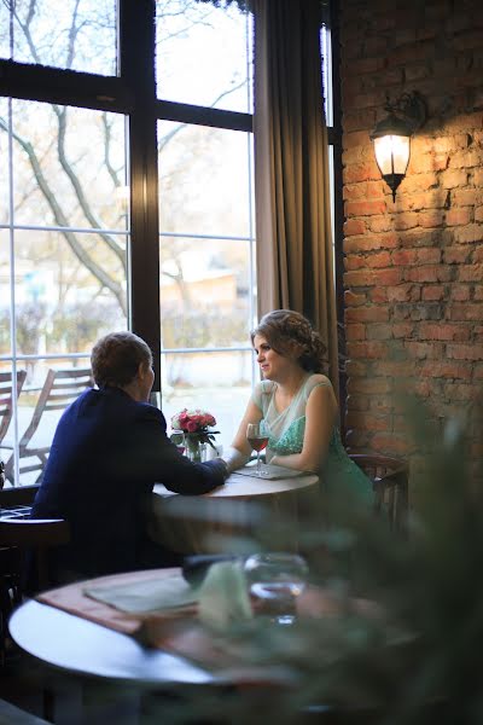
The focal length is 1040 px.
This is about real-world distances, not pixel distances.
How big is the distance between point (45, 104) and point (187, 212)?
2.90 feet

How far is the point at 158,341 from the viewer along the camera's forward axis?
4785 millimetres

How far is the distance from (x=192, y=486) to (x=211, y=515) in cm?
312

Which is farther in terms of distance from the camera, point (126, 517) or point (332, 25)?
point (332, 25)

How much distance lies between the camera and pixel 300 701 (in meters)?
0.45

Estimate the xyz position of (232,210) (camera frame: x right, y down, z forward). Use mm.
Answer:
(-45, -753, 5145)

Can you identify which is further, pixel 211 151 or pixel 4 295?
pixel 211 151

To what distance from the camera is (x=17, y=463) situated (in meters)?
4.31

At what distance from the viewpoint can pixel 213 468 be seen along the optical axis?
12.7 feet

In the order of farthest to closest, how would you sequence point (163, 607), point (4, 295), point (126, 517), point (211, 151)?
point (211, 151) → point (4, 295) → point (126, 517) → point (163, 607)

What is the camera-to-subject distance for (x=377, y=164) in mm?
5215

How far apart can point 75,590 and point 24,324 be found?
1939mm

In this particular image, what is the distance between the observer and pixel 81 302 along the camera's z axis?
14.8ft

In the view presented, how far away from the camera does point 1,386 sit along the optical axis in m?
4.23

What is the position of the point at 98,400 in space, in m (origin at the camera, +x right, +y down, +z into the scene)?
(-0.50, 0.13, 3.63)

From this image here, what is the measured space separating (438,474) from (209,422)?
371cm

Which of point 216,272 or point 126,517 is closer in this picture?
point 126,517

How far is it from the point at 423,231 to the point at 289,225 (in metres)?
0.66

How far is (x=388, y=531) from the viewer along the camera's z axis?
464mm

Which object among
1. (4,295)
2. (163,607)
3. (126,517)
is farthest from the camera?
(4,295)

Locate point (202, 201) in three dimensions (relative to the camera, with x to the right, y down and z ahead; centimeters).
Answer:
(-19, -78, 502)

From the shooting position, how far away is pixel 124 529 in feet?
11.4

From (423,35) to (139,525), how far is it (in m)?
2.87
